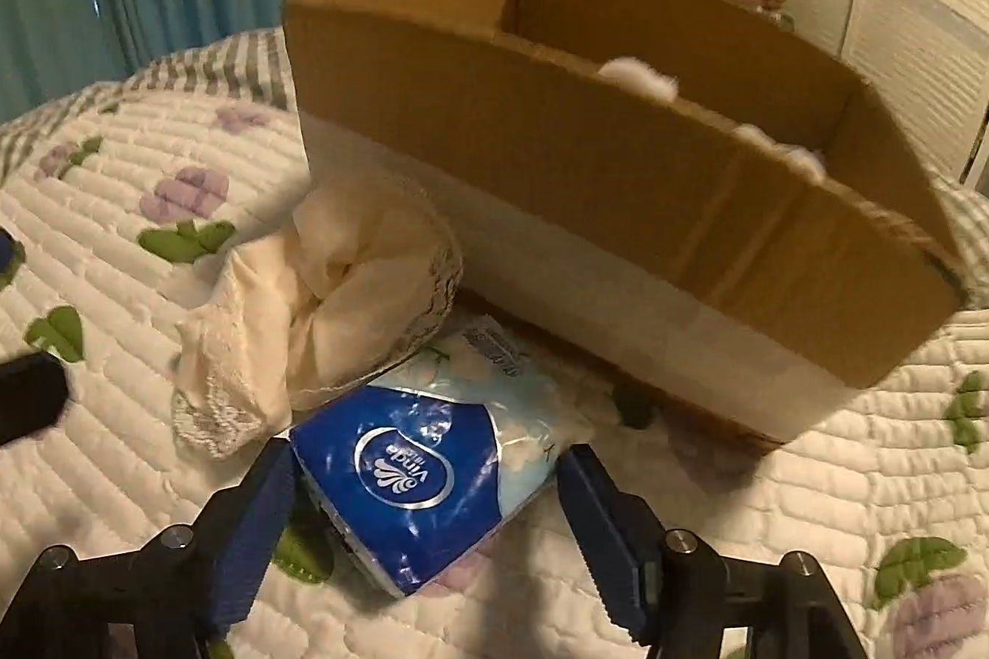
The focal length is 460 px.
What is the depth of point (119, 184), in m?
0.207
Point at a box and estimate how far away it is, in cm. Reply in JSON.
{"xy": [613, 219], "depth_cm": 10.0}
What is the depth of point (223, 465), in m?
0.127
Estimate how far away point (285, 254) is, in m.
0.132
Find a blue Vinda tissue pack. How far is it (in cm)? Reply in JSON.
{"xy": [420, 463], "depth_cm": 11.0}
